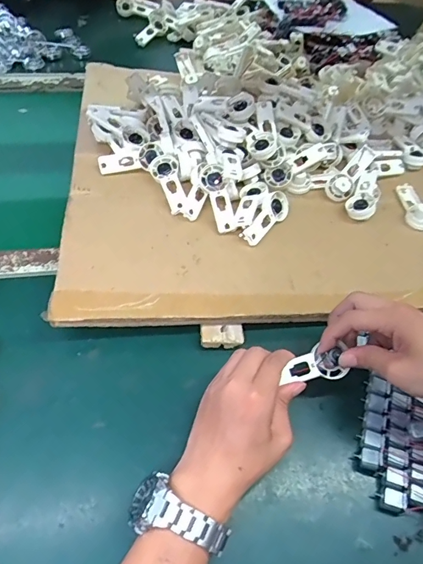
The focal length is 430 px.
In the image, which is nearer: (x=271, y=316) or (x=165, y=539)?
(x=165, y=539)

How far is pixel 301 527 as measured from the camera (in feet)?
1.312

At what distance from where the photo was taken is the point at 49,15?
106.4 centimetres

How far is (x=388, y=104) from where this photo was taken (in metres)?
0.786

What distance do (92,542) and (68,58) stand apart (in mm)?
856

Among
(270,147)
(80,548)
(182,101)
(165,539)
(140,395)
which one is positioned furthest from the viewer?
(182,101)

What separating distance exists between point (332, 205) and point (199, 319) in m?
0.294

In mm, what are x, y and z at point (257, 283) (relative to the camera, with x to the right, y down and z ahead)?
(56, 2, 514)

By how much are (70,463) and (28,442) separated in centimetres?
4.6

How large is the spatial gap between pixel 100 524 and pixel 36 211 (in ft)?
1.477

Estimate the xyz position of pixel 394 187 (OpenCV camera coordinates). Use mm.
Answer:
(296, -152, 689)

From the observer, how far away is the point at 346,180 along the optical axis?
0.623 metres

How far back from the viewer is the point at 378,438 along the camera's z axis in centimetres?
43.4

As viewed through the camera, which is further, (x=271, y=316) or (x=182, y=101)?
(x=182, y=101)

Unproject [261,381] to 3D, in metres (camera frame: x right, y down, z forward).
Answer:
(0.044, 0.089, 0.381)

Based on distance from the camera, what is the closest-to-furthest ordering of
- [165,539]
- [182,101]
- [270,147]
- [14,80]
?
1. [165,539]
2. [270,147]
3. [182,101]
4. [14,80]

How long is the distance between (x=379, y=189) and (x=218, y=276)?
318 mm

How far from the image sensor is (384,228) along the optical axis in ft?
1.991

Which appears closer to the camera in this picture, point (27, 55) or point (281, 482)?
point (281, 482)

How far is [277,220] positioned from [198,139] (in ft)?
0.558

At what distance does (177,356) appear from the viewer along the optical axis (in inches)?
18.83

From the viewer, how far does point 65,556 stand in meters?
0.384

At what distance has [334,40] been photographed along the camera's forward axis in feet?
2.805
